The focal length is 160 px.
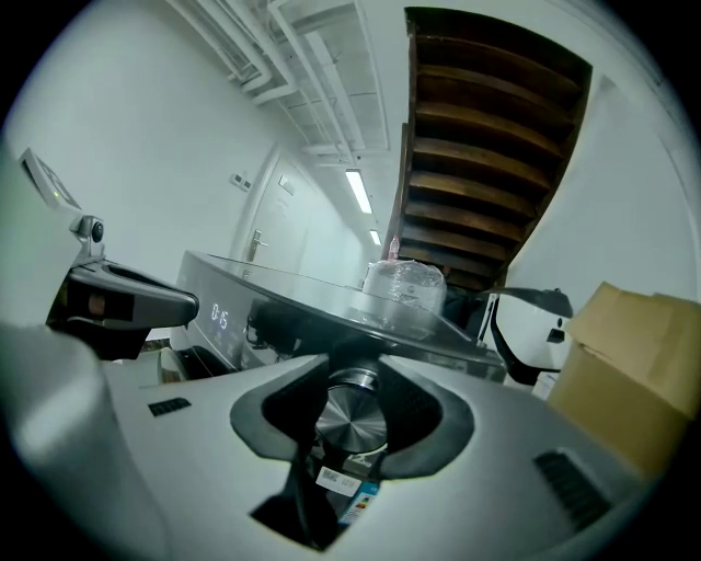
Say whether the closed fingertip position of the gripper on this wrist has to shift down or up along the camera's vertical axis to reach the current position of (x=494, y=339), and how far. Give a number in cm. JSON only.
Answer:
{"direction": "down", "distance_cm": 30.0}

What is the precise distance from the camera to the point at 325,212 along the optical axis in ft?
8.71

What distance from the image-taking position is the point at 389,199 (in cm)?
282.6

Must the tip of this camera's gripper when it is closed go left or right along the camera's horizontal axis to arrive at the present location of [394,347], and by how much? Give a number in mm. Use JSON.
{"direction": "right", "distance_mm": 35}

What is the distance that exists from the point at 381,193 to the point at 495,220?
1961 millimetres

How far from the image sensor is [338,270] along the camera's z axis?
3.76 m

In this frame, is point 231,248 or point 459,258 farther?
point 459,258

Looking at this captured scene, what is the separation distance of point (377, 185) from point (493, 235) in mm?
1919

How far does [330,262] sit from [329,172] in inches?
64.41

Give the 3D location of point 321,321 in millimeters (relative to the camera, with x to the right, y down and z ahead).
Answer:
(-21, 31, 112)

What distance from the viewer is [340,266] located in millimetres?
3793

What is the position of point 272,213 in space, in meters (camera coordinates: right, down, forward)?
(-0.873, -0.704, 1.642)

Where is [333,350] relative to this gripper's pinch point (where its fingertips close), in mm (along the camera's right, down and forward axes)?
(-6, -2, 2)

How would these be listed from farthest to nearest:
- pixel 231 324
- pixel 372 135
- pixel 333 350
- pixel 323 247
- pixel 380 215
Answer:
pixel 380 215, pixel 323 247, pixel 372 135, pixel 231 324, pixel 333 350

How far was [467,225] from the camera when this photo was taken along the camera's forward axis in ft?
4.14

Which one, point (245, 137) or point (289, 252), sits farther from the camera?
point (289, 252)

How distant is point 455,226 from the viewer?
137.2 cm

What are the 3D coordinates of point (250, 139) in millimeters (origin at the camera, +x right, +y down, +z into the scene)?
(-918, -1244, 1091)

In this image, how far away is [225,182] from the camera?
1.05m

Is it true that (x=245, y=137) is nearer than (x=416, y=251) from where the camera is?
Yes

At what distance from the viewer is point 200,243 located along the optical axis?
1018 mm

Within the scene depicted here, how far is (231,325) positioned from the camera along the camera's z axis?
0.15 meters

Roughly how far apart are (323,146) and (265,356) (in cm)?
217.9

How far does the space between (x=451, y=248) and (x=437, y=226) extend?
29.2cm

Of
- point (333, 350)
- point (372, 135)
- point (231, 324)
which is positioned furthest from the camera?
point (372, 135)

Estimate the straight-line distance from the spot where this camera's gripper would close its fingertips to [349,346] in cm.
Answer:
0.8

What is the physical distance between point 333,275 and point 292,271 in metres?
1.38
